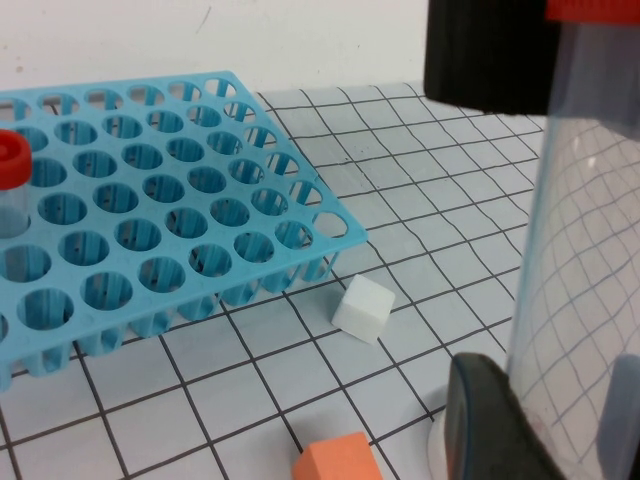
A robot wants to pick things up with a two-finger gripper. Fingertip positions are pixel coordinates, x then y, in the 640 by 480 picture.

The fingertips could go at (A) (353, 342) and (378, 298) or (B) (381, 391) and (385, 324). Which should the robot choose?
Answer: A

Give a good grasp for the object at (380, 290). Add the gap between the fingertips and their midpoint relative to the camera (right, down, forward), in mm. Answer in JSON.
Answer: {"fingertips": [[325, 296], [393, 332]], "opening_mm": 57, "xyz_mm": [27, 52, 451]}

